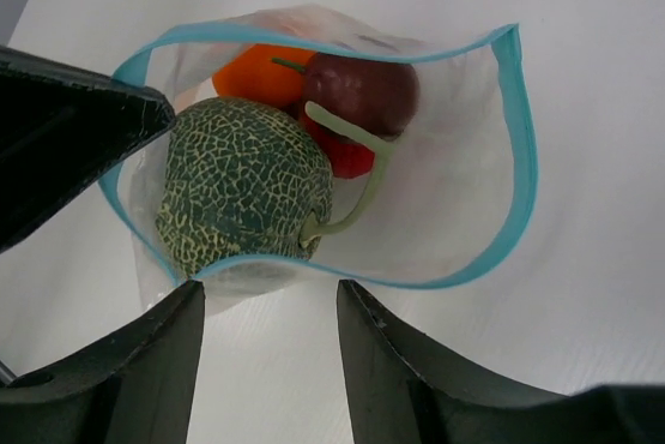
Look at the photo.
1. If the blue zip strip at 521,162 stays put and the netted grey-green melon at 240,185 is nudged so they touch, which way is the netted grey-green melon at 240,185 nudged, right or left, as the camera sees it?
right
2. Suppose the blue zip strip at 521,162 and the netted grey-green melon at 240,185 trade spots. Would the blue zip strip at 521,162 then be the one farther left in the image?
yes
